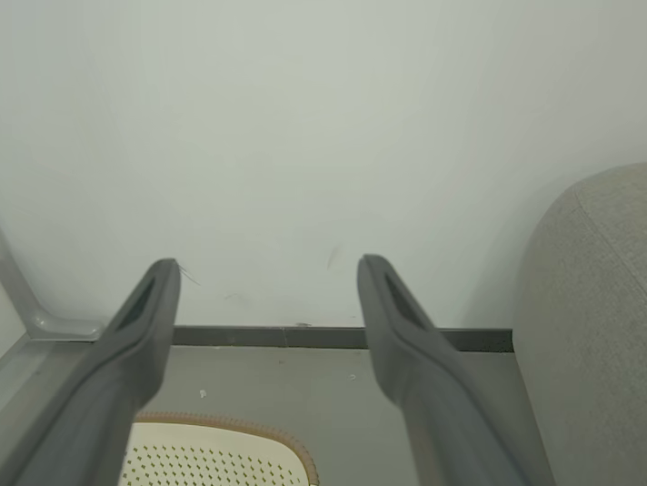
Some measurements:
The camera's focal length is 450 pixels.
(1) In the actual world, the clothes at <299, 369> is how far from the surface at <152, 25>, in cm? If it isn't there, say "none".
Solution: none
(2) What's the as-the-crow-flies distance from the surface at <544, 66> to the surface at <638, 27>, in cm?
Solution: 8.2
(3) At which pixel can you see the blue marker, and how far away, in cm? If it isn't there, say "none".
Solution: none
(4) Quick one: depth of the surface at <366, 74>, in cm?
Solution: 52.2
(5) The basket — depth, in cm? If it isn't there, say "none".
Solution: 52.3
